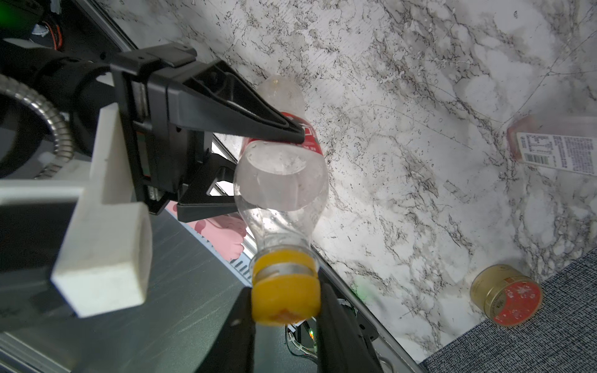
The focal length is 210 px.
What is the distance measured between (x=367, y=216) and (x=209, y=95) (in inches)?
12.06

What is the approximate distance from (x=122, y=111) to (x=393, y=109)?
314mm

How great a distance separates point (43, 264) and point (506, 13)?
0.49 meters

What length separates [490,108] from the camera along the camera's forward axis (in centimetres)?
31.4

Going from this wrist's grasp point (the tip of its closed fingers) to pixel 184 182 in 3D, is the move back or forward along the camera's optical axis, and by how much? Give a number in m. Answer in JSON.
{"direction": "forward", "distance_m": 0.061}

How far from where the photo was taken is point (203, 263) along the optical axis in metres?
0.35

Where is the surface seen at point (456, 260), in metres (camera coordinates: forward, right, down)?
(0.384, 0.306, 0.137)

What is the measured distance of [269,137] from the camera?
0.13 metres

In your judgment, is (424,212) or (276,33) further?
(424,212)

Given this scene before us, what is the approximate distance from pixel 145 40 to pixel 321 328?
34.5 centimetres

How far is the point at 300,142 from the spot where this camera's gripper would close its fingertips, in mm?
88

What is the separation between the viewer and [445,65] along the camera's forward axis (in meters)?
0.29

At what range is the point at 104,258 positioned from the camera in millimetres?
69

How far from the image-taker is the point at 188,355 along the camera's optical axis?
0.40 metres

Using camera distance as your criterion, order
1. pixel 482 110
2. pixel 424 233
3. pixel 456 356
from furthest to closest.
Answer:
pixel 456 356
pixel 424 233
pixel 482 110

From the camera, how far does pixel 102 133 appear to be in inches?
3.91

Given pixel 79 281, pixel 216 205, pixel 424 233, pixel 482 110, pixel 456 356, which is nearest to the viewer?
pixel 79 281

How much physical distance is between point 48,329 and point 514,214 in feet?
2.76

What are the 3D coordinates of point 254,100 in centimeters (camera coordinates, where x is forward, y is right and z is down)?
(14.4, -2.5, -5.2)

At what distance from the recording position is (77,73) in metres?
0.12

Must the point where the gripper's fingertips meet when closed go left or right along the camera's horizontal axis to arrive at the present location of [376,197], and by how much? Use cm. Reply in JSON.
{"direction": "right", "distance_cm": 13.9}

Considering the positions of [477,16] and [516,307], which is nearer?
[477,16]

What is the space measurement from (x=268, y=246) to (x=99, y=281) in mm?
58

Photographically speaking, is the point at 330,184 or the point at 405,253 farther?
the point at 405,253

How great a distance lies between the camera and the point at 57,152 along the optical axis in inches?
4.20

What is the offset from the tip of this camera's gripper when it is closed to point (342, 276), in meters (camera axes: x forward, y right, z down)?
(0.279, 0.092, 0.109)

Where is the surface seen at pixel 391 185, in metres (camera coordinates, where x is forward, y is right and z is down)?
(0.336, 0.162, 0.006)
